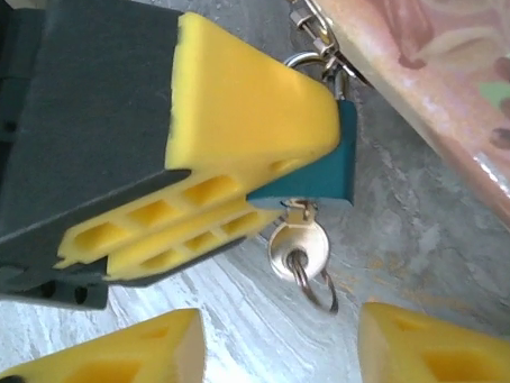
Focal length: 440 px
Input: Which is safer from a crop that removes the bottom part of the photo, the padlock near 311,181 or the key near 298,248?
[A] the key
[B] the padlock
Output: [B] the padlock
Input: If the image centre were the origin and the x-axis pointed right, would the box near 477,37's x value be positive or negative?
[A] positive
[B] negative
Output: [A] positive
